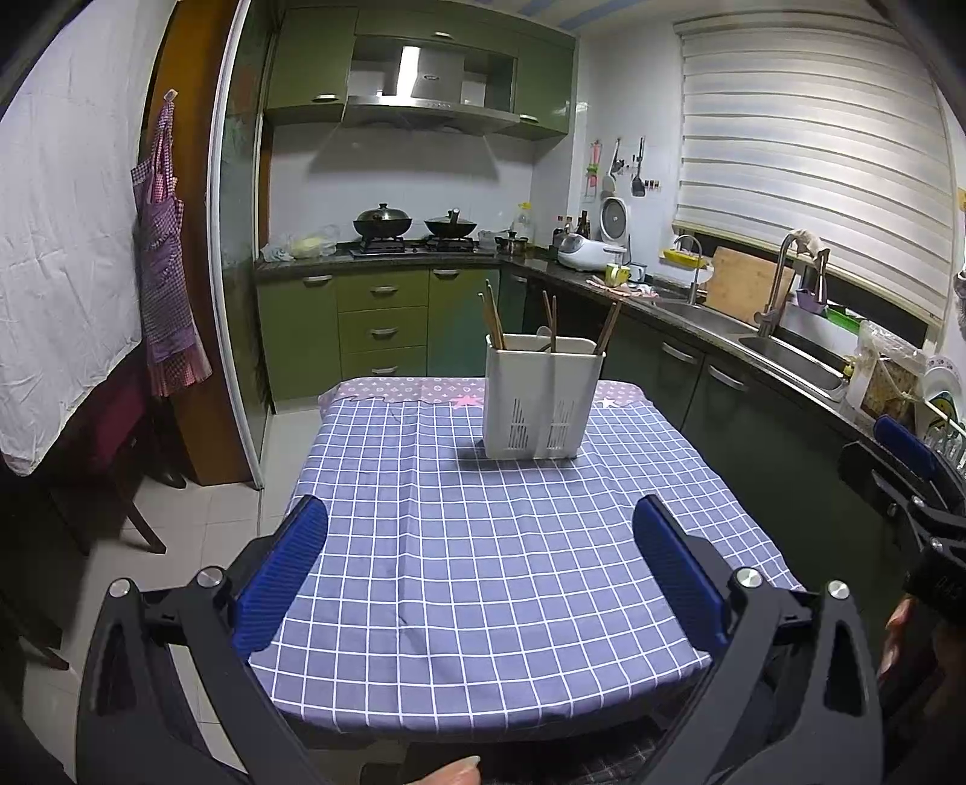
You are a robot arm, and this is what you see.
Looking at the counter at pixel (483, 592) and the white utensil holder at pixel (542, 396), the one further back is the white utensil holder.
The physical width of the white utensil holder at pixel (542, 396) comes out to 5.5 inches.
